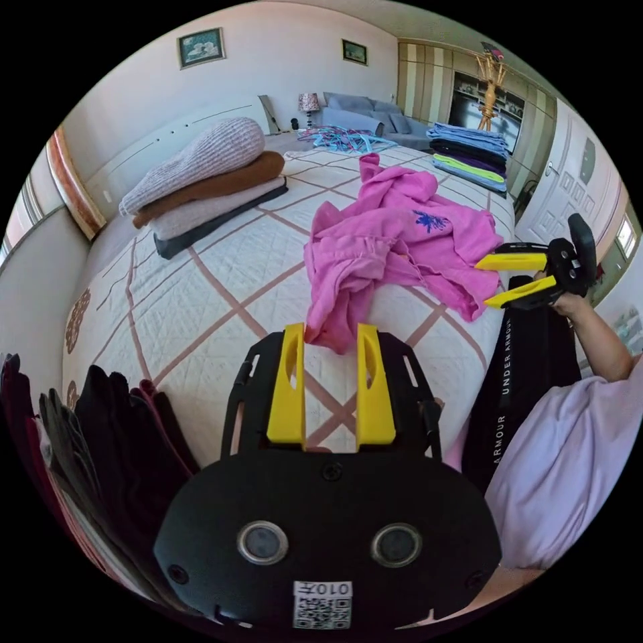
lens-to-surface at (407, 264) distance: 0.268 m
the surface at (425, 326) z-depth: 0.258 m
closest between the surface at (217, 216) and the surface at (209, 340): The surface at (209, 340)
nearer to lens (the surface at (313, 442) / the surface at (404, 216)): The surface at (313, 442)
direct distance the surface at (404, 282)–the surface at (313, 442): 0.269 m
